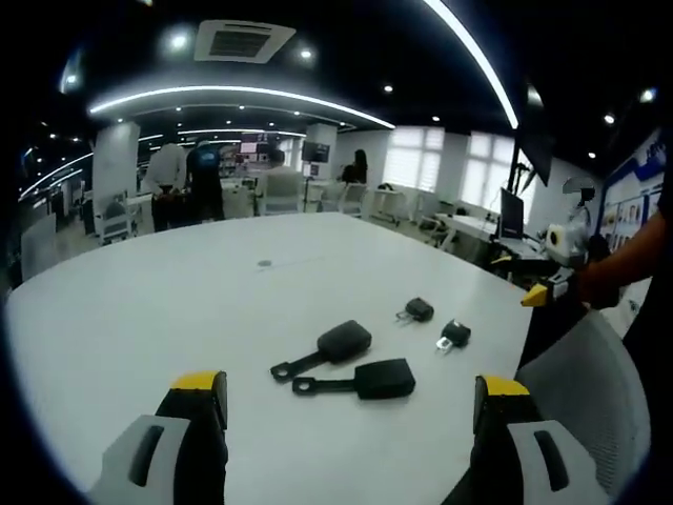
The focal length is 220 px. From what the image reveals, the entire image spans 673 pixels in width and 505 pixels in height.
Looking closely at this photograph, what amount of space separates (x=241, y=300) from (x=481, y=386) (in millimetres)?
422

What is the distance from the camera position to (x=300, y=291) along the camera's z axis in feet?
1.52

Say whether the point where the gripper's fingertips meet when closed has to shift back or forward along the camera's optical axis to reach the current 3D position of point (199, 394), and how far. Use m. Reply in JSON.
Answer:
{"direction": "back", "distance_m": 0.048}

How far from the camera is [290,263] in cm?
58.8

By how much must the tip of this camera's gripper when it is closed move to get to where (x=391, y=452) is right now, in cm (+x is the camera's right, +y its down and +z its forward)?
(4.5, 14.0, 6.3)

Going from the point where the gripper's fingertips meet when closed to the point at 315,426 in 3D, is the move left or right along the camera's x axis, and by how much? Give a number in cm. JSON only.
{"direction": "left", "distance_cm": 3.8}

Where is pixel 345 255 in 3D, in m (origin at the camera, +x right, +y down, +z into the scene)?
(-0.005, -0.047, 0.688)

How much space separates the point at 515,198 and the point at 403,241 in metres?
0.64

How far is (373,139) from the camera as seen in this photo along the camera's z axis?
17.848 ft

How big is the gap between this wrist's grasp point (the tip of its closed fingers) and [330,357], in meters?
0.19

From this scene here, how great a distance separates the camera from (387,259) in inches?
27.72

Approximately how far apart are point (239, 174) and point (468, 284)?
3.73 m

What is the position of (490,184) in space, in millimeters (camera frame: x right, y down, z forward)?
(2862, -1708, 3530)

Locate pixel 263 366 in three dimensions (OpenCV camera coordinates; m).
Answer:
(-0.115, 0.133, 0.272)

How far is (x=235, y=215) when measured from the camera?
2.88 meters

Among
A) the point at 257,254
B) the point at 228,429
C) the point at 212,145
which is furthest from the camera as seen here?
the point at 212,145

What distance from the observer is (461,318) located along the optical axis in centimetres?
43.8

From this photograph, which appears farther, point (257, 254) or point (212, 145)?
point (212, 145)

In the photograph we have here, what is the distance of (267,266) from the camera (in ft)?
1.80

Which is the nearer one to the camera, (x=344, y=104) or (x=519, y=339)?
(x=519, y=339)

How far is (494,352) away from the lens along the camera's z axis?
0.33 meters

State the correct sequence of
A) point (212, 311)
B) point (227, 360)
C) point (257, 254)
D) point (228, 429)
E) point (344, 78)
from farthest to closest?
point (344, 78), point (257, 254), point (212, 311), point (227, 360), point (228, 429)

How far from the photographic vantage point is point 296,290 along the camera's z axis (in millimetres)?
464

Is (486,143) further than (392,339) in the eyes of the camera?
Yes

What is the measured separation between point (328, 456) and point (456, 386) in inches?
8.16

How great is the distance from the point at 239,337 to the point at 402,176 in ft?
18.32

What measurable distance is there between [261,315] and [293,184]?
2489 mm
